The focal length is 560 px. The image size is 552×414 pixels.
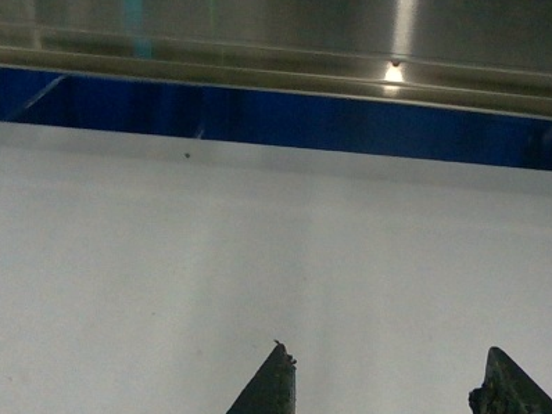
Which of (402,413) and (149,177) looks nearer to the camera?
(402,413)

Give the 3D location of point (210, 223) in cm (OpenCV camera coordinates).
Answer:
(-4.9, 1.3, 43.4)

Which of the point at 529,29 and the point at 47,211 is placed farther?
the point at 47,211

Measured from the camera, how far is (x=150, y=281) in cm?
39.4

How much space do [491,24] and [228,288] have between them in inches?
10.00

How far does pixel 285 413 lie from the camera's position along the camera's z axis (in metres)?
0.079

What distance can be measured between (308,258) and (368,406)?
4.82 inches

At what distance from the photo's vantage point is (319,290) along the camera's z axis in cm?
38.6

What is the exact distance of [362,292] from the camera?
0.383 meters

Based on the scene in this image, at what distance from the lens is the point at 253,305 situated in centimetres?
37.6

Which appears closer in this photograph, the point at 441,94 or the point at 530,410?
the point at 530,410

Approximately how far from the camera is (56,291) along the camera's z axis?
0.389 meters

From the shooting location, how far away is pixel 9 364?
0.348m

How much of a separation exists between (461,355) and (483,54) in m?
0.209

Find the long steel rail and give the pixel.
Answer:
[296,15]

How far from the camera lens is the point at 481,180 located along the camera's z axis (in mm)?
474

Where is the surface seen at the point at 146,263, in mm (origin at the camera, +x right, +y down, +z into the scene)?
(-91, 41, 406)

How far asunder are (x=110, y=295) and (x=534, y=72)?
1.094 ft
